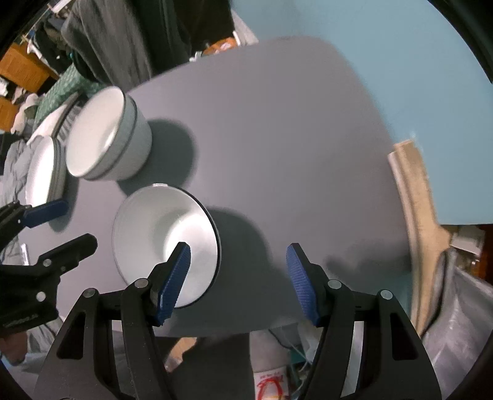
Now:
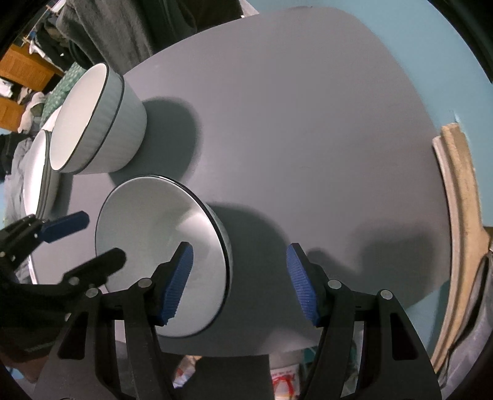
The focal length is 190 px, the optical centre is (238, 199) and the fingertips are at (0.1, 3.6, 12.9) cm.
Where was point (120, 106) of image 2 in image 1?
[135, 128]
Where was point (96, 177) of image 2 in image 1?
[104, 183]
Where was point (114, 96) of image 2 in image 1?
[130, 118]
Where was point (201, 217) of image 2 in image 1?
[200, 221]
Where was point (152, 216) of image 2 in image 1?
[158, 217]
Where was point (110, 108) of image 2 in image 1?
[127, 129]
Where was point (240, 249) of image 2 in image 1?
[228, 249]
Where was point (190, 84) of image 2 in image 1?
[189, 108]
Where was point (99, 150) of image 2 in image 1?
[117, 162]
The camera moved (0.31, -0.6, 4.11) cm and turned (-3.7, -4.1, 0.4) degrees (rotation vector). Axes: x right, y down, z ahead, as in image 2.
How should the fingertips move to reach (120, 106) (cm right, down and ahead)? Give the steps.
Match in image 1: (135, 128)
Lens distortion: too large to triangulate
Depth ~ 12.3 cm
Right of the camera ~ -9.9 cm
Down from the camera ~ -7.8 cm
Offset = (right, down, depth) - fingertips = (-9.9, -7.8, 12.3) - (0.1, 3.6, 12.9) = (-10.0, -11.4, -0.6) cm
Between the fingers? no
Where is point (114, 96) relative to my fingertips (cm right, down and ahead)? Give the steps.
Match in image 1: (130, 118)
Lens distortion: too large to triangulate
Depth ~ 11.3 cm
Right of the camera ~ -10.1 cm
Down from the camera ~ -8.4 cm
Offset = (right, down, depth) - fingertips = (-10.1, -8.4, 11.3) - (0.1, 3.6, 12.9) = (-10.2, -12.0, -1.6) cm
Between the fingers? no
